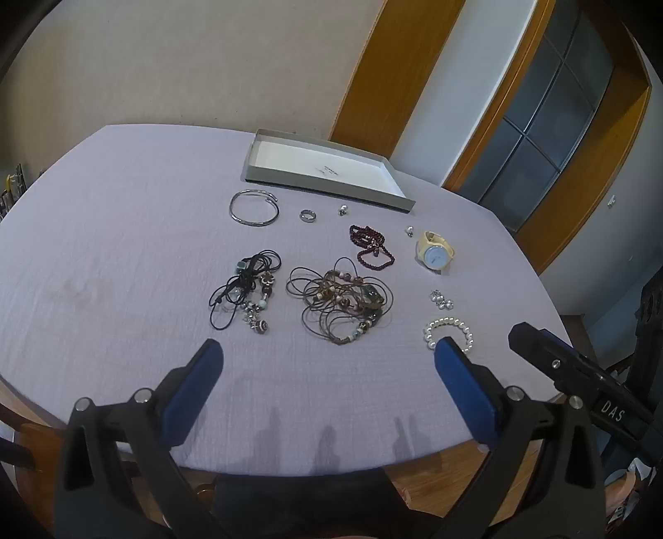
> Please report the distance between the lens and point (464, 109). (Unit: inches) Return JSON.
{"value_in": 19.4}
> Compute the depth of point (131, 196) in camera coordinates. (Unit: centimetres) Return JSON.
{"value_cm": 26.1}
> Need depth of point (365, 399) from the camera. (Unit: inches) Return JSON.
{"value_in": 7.7}
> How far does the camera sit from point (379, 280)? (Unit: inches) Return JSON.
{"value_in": 11.9}
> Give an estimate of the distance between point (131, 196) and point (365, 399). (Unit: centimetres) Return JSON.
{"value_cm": 37.9}
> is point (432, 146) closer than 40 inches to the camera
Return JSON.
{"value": true}
